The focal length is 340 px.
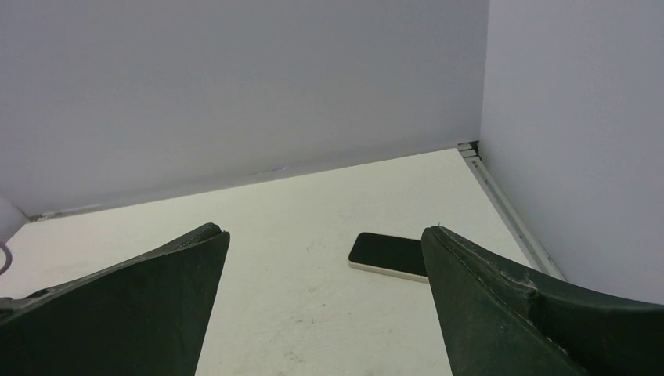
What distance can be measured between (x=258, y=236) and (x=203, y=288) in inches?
21.61

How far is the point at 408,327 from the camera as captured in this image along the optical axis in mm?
455

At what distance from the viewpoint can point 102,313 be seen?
69mm

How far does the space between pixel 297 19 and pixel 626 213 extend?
58.0cm

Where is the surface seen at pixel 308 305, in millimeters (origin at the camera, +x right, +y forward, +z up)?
(-32, 515, -178)

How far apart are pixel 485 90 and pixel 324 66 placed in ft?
1.12

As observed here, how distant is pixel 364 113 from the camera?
0.75 meters

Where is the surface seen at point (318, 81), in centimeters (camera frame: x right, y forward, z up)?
(-2.3, 70.8, 22.0)

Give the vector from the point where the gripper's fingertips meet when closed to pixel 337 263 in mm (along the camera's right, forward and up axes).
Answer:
(17, 420, -109)

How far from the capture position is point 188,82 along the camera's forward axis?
0.70 m

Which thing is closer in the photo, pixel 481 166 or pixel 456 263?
pixel 456 263

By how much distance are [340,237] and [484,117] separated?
1.394ft

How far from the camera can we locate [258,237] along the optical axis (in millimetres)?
659

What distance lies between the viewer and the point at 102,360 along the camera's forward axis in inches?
2.70

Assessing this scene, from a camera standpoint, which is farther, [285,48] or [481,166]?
[481,166]

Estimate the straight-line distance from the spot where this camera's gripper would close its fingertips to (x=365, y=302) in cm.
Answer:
38.5

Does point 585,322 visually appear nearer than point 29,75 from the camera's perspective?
Yes

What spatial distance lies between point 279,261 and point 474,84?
21.31 inches

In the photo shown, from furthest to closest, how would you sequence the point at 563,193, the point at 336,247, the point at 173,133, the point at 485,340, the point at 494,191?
the point at 173,133, the point at 494,191, the point at 336,247, the point at 563,193, the point at 485,340

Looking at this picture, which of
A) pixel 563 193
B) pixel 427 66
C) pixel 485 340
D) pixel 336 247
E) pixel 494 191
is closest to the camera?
pixel 485 340

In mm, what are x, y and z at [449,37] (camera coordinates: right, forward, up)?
(235, 660, 293)

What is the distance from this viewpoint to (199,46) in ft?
2.16

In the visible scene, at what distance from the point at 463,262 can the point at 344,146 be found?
707 mm

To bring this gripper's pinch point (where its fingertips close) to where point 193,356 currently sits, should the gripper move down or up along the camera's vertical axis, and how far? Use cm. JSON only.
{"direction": "down", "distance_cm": 4.0}

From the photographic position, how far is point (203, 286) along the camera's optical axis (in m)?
0.12

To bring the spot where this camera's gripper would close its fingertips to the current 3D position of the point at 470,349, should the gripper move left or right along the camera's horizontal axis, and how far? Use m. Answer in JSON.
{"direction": "right", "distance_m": 0.045}

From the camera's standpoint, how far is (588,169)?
42.6 centimetres
